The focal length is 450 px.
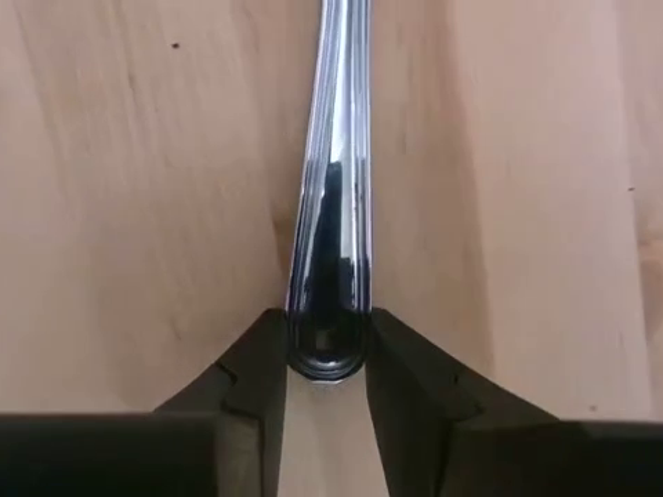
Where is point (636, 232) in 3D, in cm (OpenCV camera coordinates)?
(6.8, -0.4, 10.7)

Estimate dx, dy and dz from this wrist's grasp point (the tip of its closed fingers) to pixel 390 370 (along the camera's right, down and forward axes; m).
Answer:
(0.010, 0.003, -0.025)

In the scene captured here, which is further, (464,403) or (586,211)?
(586,211)

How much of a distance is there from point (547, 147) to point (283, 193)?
5.9cm

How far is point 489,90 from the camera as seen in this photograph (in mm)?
98

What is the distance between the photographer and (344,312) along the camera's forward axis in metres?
0.093

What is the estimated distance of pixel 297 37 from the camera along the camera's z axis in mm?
84

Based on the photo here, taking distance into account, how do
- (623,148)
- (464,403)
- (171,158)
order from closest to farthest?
1. (464,403)
2. (171,158)
3. (623,148)

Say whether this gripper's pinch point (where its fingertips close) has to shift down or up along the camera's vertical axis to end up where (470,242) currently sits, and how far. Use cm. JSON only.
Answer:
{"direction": "up", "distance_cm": 2.1}

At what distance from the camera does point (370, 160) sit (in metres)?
0.091

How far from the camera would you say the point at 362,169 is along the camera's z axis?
0.091 meters

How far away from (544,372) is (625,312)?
0.076 ft

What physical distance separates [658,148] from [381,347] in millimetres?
78

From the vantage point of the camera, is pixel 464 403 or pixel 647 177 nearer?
pixel 464 403

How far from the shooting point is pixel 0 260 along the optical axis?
0.256ft

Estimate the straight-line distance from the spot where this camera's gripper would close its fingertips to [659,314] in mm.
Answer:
76

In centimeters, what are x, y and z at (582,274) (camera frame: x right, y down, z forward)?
(5.6, 0.6, 10.5)

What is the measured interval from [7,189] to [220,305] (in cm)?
4.6

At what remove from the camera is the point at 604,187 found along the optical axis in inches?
4.12

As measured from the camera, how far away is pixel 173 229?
86 millimetres

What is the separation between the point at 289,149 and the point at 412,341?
0.144 feet

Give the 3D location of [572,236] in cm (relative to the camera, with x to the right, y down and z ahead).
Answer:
(5.3, -0.3, 10.4)

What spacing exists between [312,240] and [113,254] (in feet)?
0.128

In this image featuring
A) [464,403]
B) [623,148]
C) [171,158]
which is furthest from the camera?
[623,148]

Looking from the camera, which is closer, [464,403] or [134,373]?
[464,403]

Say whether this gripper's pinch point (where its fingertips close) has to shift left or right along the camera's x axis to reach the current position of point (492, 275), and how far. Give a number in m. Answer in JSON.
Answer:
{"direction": "right", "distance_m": 0.035}

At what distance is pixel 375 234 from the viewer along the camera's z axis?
94mm
